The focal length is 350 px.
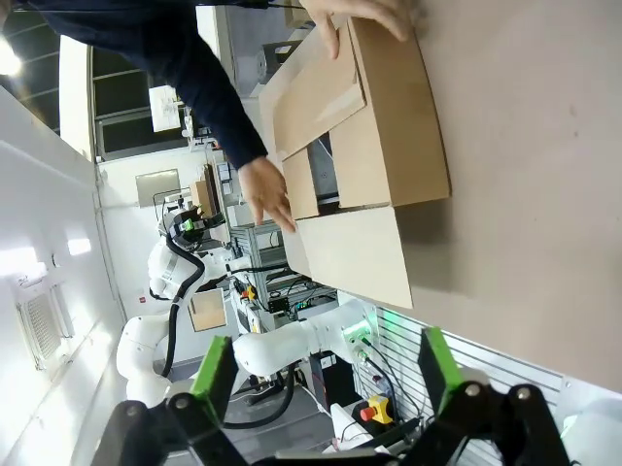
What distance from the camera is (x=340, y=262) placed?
57.8 centimetres

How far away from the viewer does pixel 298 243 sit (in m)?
1.021

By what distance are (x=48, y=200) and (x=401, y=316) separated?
3.857 metres

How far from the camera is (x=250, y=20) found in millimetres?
3440

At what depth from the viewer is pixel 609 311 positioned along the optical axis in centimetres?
24.8

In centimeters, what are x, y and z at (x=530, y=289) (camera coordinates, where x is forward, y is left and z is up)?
(34.4, -24.9, -5.5)

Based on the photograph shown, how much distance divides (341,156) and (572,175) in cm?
29.0

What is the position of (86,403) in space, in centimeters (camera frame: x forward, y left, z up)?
(263.4, 216.7, -155.9)

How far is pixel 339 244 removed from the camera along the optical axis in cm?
56.4

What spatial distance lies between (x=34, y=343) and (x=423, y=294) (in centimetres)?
298.4

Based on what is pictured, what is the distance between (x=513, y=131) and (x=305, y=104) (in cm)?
34.7

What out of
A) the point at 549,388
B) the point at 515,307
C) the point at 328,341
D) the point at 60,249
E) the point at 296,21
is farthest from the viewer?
the point at 60,249

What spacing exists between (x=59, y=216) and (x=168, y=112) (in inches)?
86.18

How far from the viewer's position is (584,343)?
279mm

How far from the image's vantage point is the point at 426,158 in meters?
0.414

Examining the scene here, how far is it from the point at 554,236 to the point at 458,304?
0.628 ft

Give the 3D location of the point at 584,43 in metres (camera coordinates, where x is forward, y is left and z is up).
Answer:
(0.211, -0.248, 0.180)

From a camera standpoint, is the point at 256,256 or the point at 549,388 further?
the point at 256,256

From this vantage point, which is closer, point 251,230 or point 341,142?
point 341,142

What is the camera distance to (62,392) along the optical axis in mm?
2288

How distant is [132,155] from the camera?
4965 mm

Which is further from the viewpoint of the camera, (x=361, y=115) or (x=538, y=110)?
(x=361, y=115)

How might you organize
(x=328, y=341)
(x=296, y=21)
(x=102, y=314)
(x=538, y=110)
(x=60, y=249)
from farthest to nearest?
(x=102, y=314)
(x=60, y=249)
(x=296, y=21)
(x=328, y=341)
(x=538, y=110)
